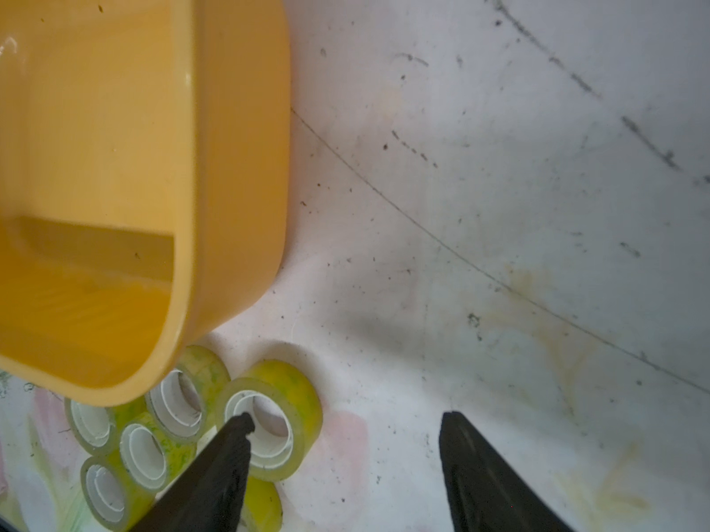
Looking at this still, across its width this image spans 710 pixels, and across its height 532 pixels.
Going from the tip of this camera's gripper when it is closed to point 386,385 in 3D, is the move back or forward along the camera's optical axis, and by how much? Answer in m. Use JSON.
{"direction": "forward", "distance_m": 0.033}

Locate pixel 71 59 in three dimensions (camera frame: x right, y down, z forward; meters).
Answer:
(-0.161, -0.109, 0.161)

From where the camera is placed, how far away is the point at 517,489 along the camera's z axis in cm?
6.6

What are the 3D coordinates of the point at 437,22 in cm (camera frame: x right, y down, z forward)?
(2.9, -7.9, 10.5)

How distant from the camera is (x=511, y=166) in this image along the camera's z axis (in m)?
0.10

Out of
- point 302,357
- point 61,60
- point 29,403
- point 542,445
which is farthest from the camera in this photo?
point 29,403

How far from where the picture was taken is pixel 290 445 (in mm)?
133

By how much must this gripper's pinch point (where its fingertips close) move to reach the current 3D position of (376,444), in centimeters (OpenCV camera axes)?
(1.3, 2.4, 3.8)

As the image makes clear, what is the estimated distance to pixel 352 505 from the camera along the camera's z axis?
5.55 inches

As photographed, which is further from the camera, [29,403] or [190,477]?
[29,403]

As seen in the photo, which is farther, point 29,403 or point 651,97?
point 29,403

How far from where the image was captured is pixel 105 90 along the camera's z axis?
6.13 inches

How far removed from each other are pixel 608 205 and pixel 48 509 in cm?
41.4

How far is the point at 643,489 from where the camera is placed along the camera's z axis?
0.343ft

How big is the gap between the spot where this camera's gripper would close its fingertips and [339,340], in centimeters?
4.2

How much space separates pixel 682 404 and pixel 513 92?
4.19 inches

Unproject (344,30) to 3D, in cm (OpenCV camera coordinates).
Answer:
(-0.4, -8.4, 11.3)

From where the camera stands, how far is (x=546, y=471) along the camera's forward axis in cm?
11.3

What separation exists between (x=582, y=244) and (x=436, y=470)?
98mm

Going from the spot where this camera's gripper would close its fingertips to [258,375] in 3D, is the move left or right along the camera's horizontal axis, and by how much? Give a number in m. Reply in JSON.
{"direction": "left", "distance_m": 0.040}

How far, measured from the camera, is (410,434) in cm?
12.8

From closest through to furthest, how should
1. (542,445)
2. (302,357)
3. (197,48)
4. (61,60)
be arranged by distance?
(197,48)
(542,445)
(302,357)
(61,60)

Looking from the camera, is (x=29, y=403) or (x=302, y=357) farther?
(x=29, y=403)

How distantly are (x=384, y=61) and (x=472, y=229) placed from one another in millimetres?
67

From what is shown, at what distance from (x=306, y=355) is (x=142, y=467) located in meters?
0.13

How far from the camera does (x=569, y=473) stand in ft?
0.36

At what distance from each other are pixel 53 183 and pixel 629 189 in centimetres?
29.2
